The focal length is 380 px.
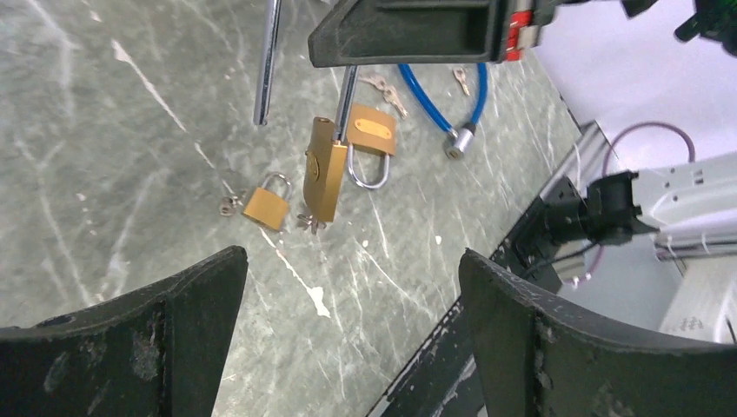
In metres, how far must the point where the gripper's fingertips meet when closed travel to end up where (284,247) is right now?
0.240

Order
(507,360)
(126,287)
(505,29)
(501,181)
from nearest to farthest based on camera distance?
(507,360) < (505,29) < (126,287) < (501,181)

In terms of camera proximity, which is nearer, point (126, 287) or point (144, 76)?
point (126, 287)

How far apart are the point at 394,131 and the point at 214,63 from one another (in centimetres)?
21.1

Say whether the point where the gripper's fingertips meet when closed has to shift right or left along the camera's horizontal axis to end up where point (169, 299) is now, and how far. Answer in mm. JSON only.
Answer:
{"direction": "left", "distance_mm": 42}

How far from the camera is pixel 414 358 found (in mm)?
426

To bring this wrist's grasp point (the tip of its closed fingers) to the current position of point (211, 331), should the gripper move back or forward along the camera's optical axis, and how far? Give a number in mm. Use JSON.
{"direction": "back", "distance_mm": 35}

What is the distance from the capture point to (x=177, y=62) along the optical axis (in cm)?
36.1

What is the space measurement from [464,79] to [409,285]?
326 millimetres

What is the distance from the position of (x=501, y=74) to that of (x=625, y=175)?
0.255 m

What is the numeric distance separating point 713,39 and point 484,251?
13.90 inches

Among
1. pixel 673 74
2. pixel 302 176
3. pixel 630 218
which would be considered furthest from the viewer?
pixel 673 74

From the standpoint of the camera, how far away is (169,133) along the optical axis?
13.55 inches

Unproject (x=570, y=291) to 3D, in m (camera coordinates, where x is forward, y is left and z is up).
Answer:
(0.591, -0.322, -0.128)

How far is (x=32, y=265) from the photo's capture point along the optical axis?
10.92 inches

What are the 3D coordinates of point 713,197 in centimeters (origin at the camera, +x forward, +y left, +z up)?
(39.2, -36.6, 1.4)

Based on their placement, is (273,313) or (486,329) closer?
(486,329)

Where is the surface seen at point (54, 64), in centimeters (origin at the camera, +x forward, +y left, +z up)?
(31.0, 26.2, 12.2)

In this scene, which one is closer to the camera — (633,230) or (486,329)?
(486,329)

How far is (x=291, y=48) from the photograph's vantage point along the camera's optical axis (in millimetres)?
428

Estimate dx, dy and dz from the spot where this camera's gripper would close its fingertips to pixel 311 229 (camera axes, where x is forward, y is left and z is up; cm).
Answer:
(24.4, 5.3, -0.2)

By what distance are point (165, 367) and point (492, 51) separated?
0.559 feet

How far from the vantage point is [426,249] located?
1.525 ft

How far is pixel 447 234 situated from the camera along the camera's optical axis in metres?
0.487

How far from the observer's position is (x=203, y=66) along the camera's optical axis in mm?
373

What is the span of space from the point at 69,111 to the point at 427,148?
1.246 feet

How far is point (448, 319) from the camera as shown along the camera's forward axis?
461 mm
